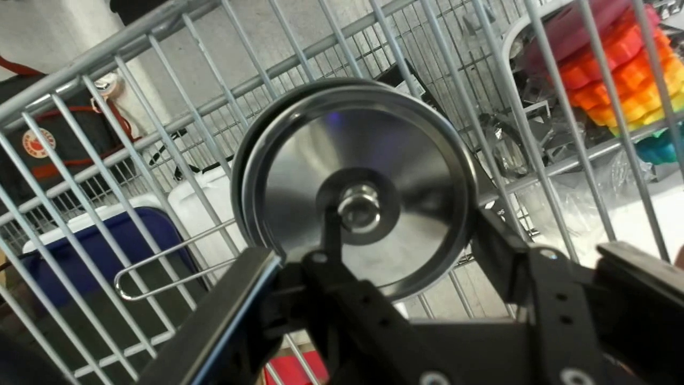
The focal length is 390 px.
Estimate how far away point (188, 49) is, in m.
0.868
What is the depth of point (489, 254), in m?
0.152
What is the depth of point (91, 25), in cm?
86.2
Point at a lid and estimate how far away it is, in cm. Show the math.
Pixel: (359, 151)
Edges: (256, 142), (471, 224)
Size in the image = √((471 - 256)² + (224 - 142)²) = 230 px
Actual size ≈ 10.0 cm
Distance from the camera = focal length · actual size / size in the image = 390 · 10.0 / 230 = 17.0 cm
